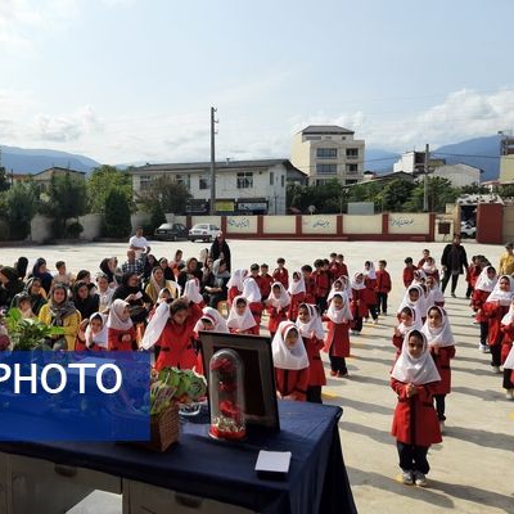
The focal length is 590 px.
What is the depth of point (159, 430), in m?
2.908
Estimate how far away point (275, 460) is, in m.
2.670
